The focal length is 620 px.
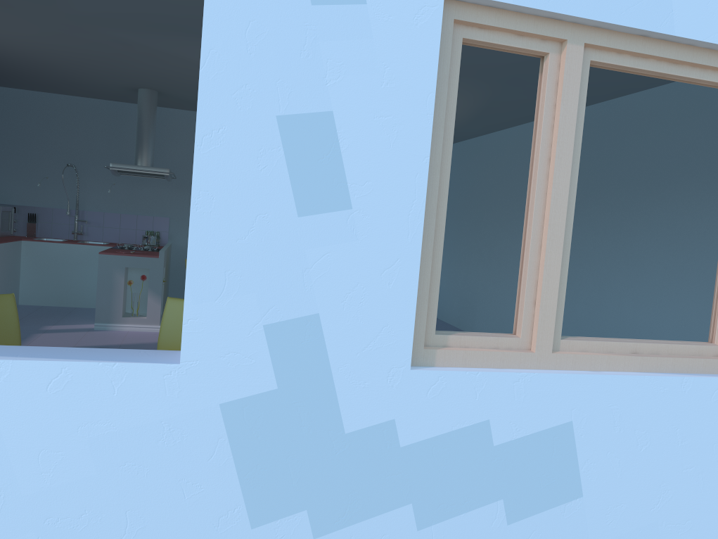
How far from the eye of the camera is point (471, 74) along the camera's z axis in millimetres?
5044

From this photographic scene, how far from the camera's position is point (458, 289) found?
8275mm

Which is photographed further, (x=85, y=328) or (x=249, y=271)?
(x=85, y=328)

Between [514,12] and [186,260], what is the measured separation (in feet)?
17.2

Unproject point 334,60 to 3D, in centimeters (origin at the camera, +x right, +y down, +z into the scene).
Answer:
(-8, -66, 198)

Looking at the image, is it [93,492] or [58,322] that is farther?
[58,322]

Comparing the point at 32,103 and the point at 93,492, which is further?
the point at 32,103

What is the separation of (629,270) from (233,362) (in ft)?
12.5

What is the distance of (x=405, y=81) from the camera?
2.04 m

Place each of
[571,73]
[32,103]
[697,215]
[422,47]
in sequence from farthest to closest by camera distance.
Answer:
[32,103] → [697,215] → [571,73] → [422,47]

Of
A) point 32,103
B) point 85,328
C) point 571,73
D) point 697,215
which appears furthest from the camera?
point 32,103

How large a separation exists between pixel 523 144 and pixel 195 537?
19.2 ft

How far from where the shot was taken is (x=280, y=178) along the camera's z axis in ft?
6.44

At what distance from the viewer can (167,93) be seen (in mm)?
6924

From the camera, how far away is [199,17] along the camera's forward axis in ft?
13.7

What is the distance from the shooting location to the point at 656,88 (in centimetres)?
495

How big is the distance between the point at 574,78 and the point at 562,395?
115 centimetres

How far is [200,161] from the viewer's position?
1898mm

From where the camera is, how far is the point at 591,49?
2291 millimetres

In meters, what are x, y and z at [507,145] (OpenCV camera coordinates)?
(1.72, -1.44, 7.24)

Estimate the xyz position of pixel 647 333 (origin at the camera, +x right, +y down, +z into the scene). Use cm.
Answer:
(209, 46, 452)

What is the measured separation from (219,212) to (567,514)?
168 cm

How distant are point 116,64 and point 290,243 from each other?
464 centimetres
